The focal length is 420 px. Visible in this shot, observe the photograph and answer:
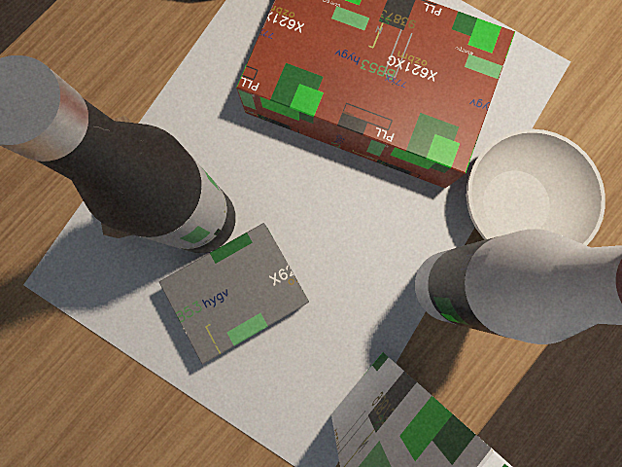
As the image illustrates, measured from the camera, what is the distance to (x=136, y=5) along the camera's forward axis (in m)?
0.39

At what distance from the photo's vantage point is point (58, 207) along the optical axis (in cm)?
36.5

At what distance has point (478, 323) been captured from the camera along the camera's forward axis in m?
0.24

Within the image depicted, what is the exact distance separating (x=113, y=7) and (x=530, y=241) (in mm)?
408

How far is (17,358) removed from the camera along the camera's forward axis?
0.35 metres

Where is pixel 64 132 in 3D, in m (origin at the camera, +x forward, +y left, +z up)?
(0.138, 0.082, 0.034)

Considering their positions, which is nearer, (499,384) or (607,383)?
(499,384)

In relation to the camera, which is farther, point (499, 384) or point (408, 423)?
point (499, 384)

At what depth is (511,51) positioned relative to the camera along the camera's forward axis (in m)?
0.38

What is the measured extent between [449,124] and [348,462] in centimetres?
24.6

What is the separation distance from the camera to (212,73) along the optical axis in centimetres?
37.8

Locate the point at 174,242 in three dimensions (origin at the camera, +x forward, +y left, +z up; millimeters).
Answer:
(276, 91, -6)

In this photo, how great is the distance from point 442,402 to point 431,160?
0.652 feet

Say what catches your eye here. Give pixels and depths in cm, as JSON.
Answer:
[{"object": "box", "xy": [378, 80], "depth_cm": 32.6}]

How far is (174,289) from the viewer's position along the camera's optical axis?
1.045 ft

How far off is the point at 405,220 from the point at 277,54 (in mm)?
172

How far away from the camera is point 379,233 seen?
36.0 cm

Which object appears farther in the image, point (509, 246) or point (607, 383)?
point (607, 383)
